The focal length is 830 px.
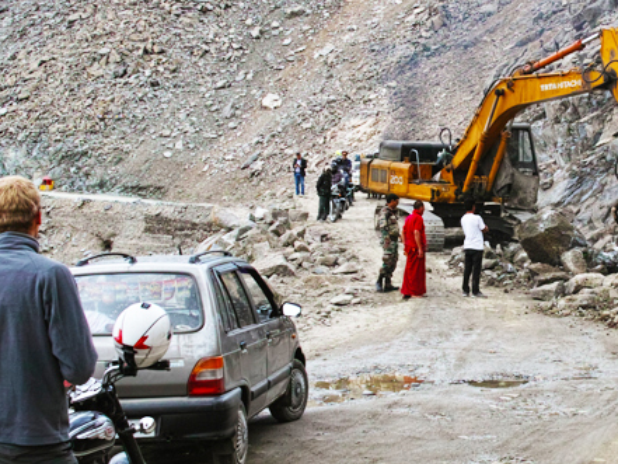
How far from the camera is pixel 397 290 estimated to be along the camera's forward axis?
15.0m

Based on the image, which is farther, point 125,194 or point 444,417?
point 125,194

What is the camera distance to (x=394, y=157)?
2101cm

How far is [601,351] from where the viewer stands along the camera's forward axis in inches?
404

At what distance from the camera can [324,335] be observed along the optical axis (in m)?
12.5

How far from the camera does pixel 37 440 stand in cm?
289

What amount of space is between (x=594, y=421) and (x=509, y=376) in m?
2.22

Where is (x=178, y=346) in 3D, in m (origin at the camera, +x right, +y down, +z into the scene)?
(-0.85, 0.75, 5.42)

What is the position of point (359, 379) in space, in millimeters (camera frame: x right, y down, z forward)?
(572, 1671, 9448)

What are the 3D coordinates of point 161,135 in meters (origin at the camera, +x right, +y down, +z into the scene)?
(-6.99, -4.59, 39.29)

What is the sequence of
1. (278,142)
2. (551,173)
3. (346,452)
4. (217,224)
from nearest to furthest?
(346,452) < (551,173) < (217,224) < (278,142)

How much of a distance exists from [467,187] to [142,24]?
3071 centimetres

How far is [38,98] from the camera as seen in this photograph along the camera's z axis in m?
42.6

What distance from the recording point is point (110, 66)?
1687 inches

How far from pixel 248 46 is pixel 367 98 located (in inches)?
389

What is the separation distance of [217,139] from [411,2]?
12.2 metres

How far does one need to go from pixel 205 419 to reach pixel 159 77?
1513 inches

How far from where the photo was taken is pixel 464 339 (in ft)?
37.4

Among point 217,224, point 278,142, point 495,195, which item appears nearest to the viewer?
point 495,195

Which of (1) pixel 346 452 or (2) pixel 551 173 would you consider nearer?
(1) pixel 346 452

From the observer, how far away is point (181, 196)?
35.2m

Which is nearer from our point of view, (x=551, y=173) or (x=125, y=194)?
(x=551, y=173)

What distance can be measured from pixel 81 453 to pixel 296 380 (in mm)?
4046
